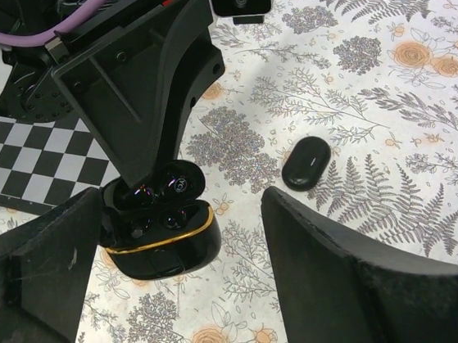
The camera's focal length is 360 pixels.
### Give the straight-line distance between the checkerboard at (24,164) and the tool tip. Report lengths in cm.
39.8 centimetres

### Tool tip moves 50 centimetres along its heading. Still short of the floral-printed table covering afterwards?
no

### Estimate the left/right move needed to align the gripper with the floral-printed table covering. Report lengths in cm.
right 24.2 centimetres

